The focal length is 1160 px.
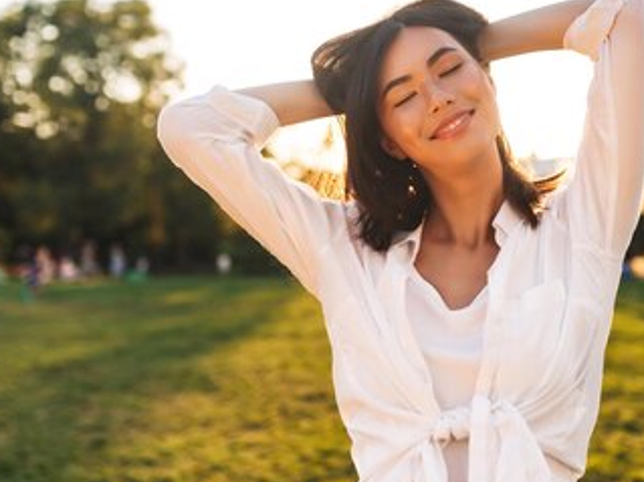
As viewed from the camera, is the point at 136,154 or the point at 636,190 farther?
the point at 136,154

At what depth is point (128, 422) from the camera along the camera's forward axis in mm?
9337

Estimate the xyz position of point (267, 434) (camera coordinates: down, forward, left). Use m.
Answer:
(1.43, 8.72, 0.39)

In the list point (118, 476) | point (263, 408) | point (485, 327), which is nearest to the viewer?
point (485, 327)

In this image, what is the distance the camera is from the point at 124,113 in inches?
1970

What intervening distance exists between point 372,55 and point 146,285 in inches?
1422

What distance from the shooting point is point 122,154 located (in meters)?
48.5

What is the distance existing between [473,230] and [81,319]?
1970cm

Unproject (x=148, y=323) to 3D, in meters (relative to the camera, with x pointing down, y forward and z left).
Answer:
(1.35, 19.61, 2.84)

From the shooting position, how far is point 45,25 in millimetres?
52897

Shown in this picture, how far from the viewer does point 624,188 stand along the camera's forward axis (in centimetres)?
187

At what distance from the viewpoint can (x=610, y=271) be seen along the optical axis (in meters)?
1.88

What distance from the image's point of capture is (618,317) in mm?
19901

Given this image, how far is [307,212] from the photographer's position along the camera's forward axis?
2.01 meters

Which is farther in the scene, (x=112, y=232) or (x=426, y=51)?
(x=112, y=232)

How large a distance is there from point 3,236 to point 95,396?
147 feet

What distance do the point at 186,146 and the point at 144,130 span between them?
48.6m

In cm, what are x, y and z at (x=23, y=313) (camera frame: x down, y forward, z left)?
(140, 2336, 577)

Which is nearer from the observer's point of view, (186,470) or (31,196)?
(186,470)

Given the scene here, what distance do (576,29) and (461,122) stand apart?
0.26 m

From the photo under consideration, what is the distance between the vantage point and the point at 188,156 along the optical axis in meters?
2.06

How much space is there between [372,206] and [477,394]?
0.44m

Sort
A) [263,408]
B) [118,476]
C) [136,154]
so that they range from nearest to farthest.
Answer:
[118,476] → [263,408] → [136,154]
